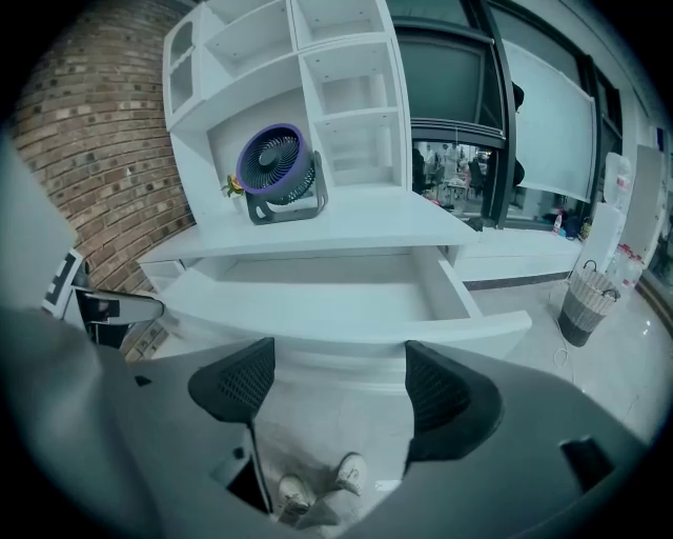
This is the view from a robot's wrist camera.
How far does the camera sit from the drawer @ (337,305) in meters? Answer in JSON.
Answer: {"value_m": 0.205}
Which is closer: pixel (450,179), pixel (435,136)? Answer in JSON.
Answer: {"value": "pixel (435,136)"}
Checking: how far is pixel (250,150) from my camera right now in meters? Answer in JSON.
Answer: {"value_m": 0.263}
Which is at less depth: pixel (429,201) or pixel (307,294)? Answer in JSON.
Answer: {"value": "pixel (307,294)"}
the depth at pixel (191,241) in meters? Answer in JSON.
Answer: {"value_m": 0.338}
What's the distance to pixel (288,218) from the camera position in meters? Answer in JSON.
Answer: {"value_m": 0.309}
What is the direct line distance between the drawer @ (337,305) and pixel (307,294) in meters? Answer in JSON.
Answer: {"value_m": 0.053}
